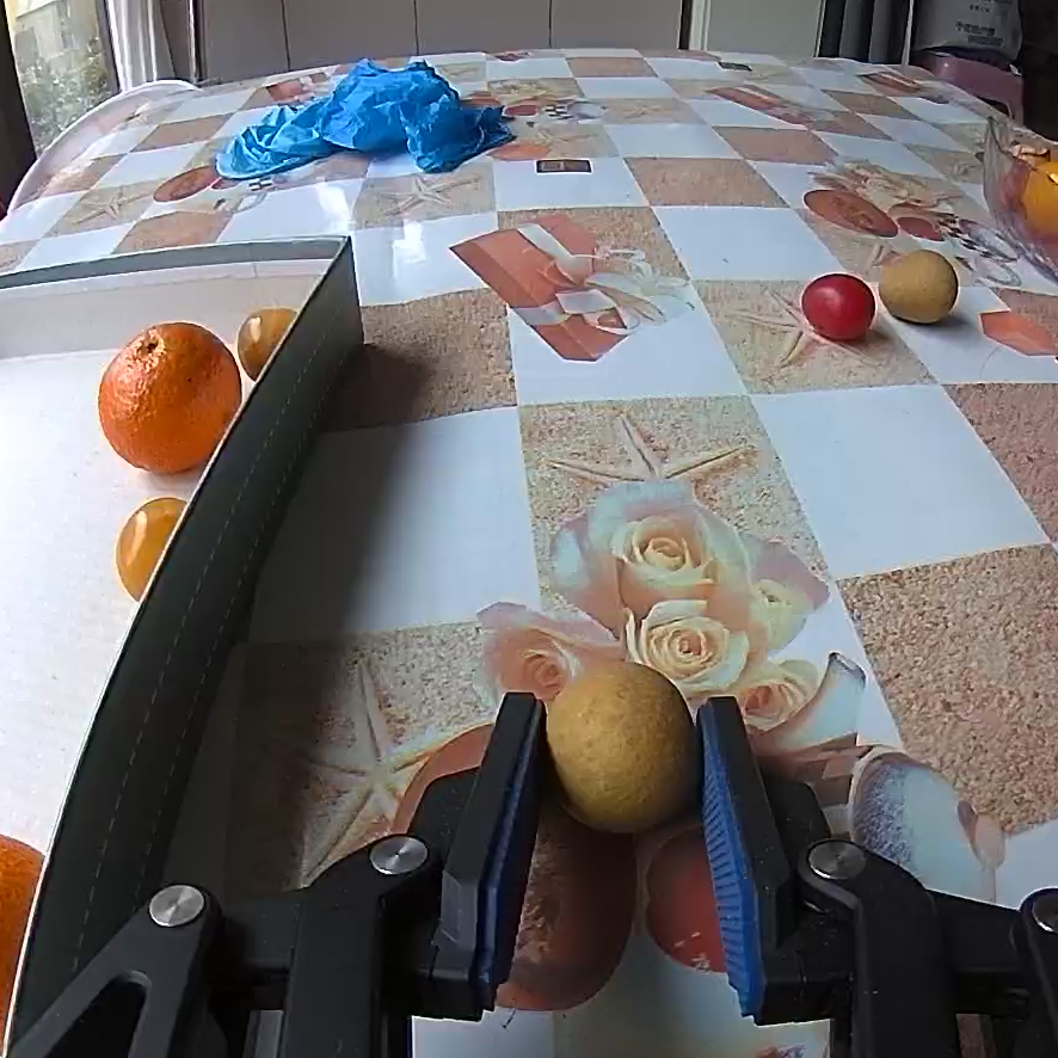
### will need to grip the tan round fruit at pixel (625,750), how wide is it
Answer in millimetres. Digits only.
22

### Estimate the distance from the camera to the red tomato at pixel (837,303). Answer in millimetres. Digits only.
213

